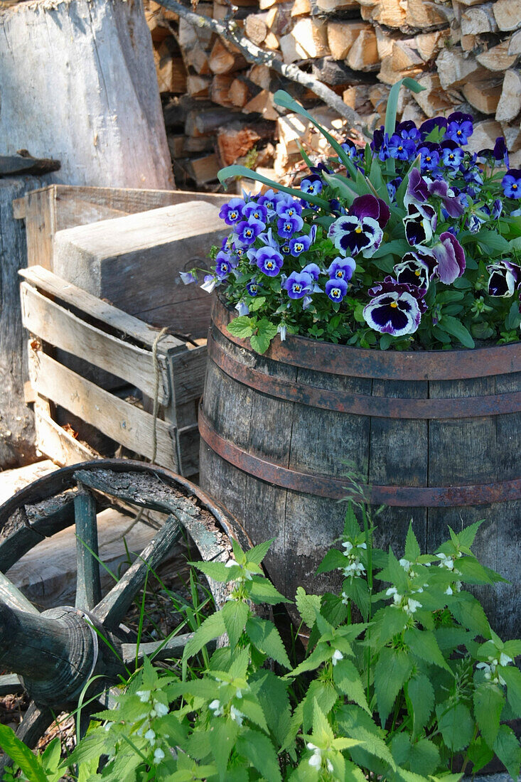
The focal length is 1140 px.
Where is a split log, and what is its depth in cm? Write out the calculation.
Position in the image: (458, 69)
Opposite edges: (436, 65), (489, 75)
Size in pixels = sqrt((489 - 436)^2 + (75 - 65)^2) = 54 px
Actual size: about 12.4 cm
Depth = focal length * actual size / size in pixels = 1140 * 12.4 / 54 = 261.8 cm
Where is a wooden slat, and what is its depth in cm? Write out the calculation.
Position in the image: (98, 308)
Opposite edges: (23, 269), (184, 349)
Size in pixels = sqrt((184 - 23)^2 + (349 - 269)^2) = 180 px
Actual size: about 34.0 cm
Depth = focal length * actual size / size in pixels = 1140 * 34.0 / 180 = 215.3 cm
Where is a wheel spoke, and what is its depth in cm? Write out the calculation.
Position in the image: (87, 552)
Opposite edges: (80, 485), (88, 608)
Size in pixels = sqrt((88 - 80)^2 + (608 - 485)^2) = 123 px
Actual size: about 20.3 cm
Depth = focal length * actual size / size in pixels = 1140 * 20.3 / 123 = 188.1 cm
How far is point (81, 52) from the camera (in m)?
2.474
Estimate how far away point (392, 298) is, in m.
1.596
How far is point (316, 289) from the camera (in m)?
1.635
